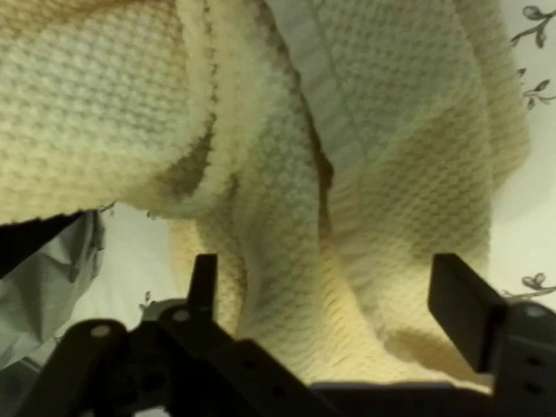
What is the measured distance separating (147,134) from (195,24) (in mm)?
34

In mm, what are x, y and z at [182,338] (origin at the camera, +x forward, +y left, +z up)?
(108, 22, -30)

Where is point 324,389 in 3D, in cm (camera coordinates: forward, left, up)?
(9.7, -0.9, -3.6)

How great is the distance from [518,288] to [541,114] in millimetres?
77

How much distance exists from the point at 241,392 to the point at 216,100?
0.087 metres

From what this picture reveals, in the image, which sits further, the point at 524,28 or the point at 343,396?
the point at 524,28

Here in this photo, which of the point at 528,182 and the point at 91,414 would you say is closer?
the point at 91,414

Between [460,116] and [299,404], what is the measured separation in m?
0.117

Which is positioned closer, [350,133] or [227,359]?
[227,359]

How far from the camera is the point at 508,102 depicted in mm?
197

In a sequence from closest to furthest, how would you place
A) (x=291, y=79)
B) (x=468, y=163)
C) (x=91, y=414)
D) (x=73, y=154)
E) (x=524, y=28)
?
1. (x=91, y=414)
2. (x=73, y=154)
3. (x=291, y=79)
4. (x=468, y=163)
5. (x=524, y=28)

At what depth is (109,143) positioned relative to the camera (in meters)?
0.125

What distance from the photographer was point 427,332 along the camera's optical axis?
189 mm

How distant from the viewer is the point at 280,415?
0.079 m

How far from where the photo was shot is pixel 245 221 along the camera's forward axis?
0.158 m

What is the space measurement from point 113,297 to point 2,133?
0.179 meters

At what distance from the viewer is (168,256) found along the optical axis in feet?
0.843

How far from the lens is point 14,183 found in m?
0.119

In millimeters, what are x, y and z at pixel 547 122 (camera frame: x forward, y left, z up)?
(205, -108, 35)

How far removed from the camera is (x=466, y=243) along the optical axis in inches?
6.97

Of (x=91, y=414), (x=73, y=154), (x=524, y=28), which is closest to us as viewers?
(x=91, y=414)

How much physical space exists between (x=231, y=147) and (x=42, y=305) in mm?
135

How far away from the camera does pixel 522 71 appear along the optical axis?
201 millimetres
